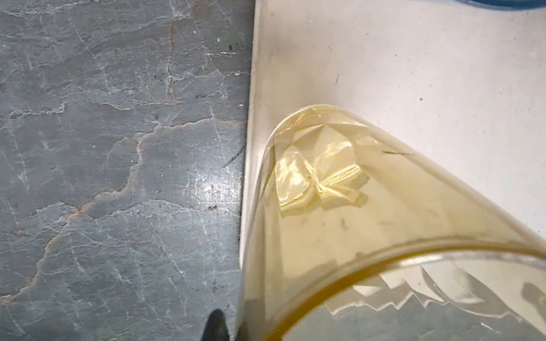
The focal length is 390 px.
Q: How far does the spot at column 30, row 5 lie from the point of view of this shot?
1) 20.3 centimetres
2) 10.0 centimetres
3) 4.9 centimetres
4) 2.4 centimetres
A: 1
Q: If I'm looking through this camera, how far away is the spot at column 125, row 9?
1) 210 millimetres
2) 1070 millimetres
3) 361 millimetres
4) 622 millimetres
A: 1
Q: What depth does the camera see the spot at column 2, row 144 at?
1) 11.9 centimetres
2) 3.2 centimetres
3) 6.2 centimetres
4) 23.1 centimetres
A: 4
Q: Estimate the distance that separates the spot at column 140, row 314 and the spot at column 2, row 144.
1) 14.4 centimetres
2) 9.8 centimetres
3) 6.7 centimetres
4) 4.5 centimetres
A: 1
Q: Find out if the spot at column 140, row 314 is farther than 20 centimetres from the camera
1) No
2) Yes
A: 2
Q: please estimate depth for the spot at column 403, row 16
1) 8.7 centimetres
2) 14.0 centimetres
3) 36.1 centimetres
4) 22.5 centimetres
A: 4
